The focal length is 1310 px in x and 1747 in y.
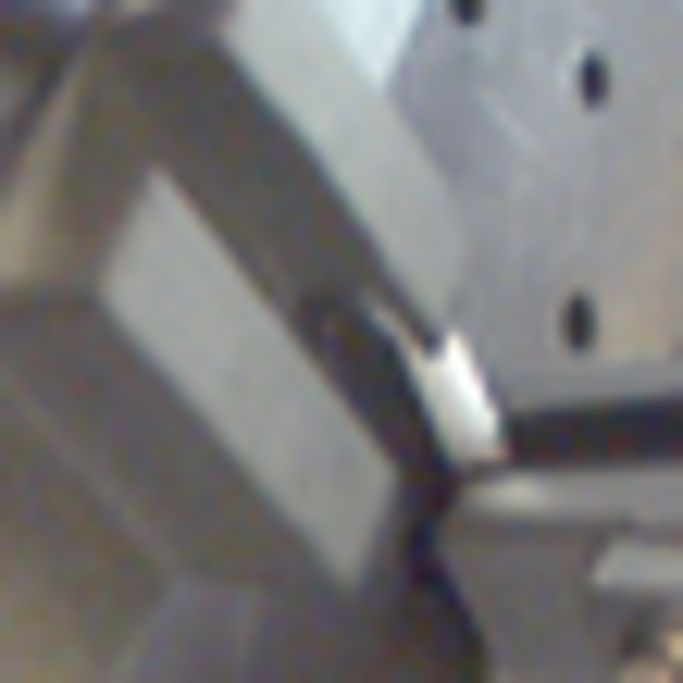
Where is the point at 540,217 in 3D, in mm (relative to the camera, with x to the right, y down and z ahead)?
(25, -12, 162)

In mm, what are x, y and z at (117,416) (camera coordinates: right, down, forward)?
(-18, 4, 102)

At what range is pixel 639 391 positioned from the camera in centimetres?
12.9

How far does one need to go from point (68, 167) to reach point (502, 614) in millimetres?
56

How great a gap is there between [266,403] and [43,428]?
0.024m

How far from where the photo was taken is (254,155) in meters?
0.108

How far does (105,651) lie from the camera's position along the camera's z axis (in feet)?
0.385

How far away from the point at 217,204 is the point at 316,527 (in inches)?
1.07

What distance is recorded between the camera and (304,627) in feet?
0.446

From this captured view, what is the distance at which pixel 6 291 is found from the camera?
98 mm

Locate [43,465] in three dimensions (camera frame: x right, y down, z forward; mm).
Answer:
(-26, 8, 113)

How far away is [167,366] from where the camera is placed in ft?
0.307

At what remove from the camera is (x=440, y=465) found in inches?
5.90

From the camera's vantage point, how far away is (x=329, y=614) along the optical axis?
139 millimetres

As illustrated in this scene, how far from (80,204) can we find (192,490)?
0.075 feet

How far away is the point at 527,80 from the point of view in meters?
0.162

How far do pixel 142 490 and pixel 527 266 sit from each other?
2.63 inches
